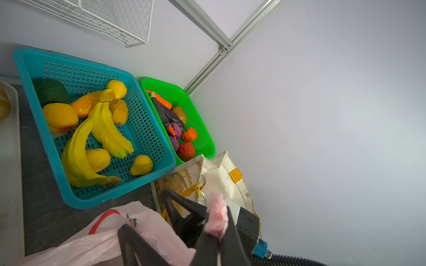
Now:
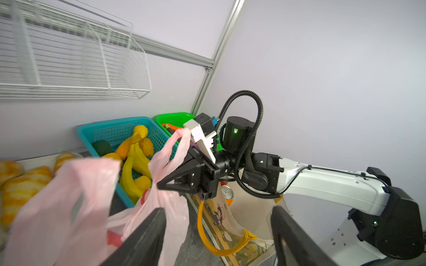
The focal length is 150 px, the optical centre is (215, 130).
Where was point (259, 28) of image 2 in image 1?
[295, 29]
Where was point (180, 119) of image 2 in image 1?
[170, 92]
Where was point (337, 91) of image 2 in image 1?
[347, 134]
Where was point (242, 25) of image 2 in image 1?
[277, 16]
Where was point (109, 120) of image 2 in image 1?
[75, 57]
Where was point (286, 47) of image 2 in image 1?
[315, 64]
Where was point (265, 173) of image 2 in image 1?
moved
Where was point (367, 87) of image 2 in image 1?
[377, 142]
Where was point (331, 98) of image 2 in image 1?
[338, 139]
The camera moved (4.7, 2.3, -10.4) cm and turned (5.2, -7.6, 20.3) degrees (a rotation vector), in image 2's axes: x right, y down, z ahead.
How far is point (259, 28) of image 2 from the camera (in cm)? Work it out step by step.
Same point in image 1: (295, 29)
Lens distortion: small, but non-square pixels can throw off triangulation
Estimated depth ~ 68.4 cm
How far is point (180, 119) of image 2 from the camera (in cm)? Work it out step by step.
Same point in image 1: (170, 92)
Lens distortion: small
With the camera's turn undone = (170, 92) rotated by (-5.2, 7.6, -20.3) degrees = (184, 121)
Disparity in x = 184 - 180 = 4 px, too small to triangulate
Estimated depth ~ 85.6 cm
